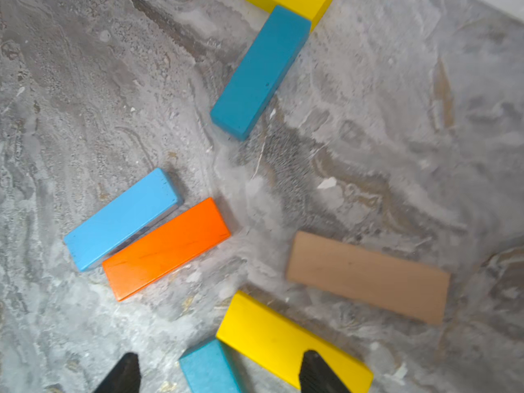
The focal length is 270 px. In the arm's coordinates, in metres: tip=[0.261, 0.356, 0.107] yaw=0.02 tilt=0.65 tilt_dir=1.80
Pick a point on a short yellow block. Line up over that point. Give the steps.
Short yellow block: pixel (255, 330)
Spot straight below the gripper: (243, 322)
Error right in the picture ≈ 0.007 m
Error up in the picture ≈ -0.004 m
Picture right, in the arm's axes = (cos(yaw), sin(yaw)) = (cos(0.02), sin(0.02)) = (1.000, 0.020)
Picture up, in the arm's axes = (-sin(yaw), cos(yaw)) = (-0.020, 1.000)
Move = error right * picture right + error up * picture up = 0.007 * (1.000, 0.020) + (-0.004) * (-0.020, 1.000) = (0.007, -0.004) m
Target = tip + move = (0.261, 0.356) + (0.007, -0.004) = (0.268, 0.352) m
Length of the move = sqrt(0.007^2 + (-0.004)^2) = 0.008 m
Lined up before the move (within 0.02 m)? 0.008 < 0.02, so yes
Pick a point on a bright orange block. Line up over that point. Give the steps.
Bright orange block: pixel (196, 231)
Spot straight below the gripper: (243, 322)
Error right in the picture ≈ -0.032 m
Error up in the picture ≈ 0.054 m
Picture right, in the arm's axes = (cos(yaw), sin(yaw)) = (cos(0.02), sin(0.02)) = (1.000, 0.020)
Picture up, in the arm's axes = (-sin(yaw), cos(yaw)) = (-0.020, 1.000)
Move = error right * picture right + error up * picture up = -0.032 * (1.000, 0.020) + 0.054 * (-0.020, 1.000) = (-0.033, 0.053) m
Target = tip + move = (0.261, 0.356) + (-0.033, 0.053) = (0.228, 0.409) m
Length of the move = sqrt((-0.033)^2 + 0.053^2) = 0.062 m
Lined up before the move (within 0.02 m)? 0.062 >= 0.02, so no
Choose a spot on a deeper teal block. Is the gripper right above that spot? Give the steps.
Deeper teal block: pixel (264, 67)
Spot straight below the gripper: (243, 322)
Error right in the picture ≈ 0.016 m
Error up in the picture ≈ 0.162 m
Picture right, in the arm's axes = (cos(yaw), sin(yaw)) = (cos(0.02), sin(0.02)) = (1.000, 0.020)
Picture up, in the arm's axes = (-sin(yaw), cos(yaw)) = (-0.020, 1.000)
Move = error right * picture right + error up * picture up = 0.016 * (1.000, 0.020) + 0.162 * (-0.020, 1.000) = (0.013, 0.162) m
Target = tip + move = (0.261, 0.356) + (0.013, 0.162) = (0.274, 0.518) m
Length of the move = sqrt(0.013^2 + 0.162^2) = 0.163 m
Lined up (within 0.02 m)? 0.163 >= 0.02, so no
